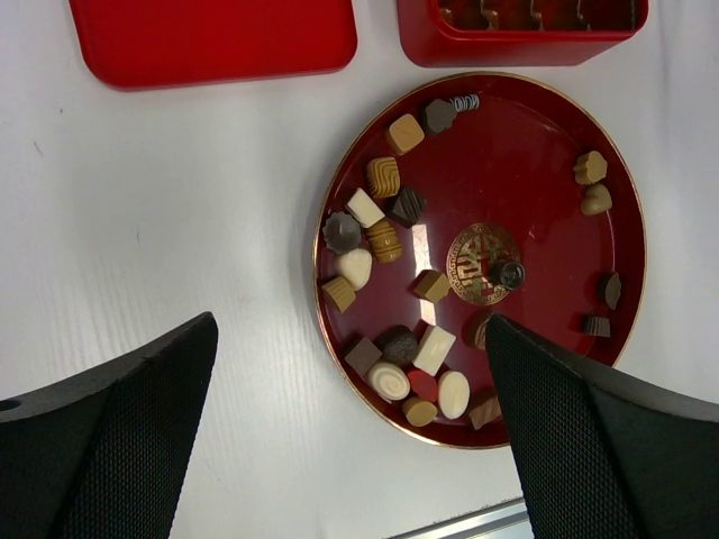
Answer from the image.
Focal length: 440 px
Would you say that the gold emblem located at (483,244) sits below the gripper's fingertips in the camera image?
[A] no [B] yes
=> [A] no
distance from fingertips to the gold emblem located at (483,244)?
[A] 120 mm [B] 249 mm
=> [B] 249 mm
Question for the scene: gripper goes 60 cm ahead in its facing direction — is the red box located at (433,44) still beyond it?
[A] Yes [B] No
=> [B] No
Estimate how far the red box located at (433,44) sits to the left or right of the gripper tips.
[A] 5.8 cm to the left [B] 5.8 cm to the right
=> [B] 5.8 cm to the right
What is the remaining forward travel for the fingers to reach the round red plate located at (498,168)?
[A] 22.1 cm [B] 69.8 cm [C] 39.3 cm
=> [A] 22.1 cm
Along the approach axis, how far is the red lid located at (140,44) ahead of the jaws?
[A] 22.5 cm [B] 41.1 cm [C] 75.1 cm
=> [A] 22.5 cm
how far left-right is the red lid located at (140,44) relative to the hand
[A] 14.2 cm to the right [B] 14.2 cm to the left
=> [B] 14.2 cm to the left
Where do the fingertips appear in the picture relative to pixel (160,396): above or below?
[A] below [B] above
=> [B] above
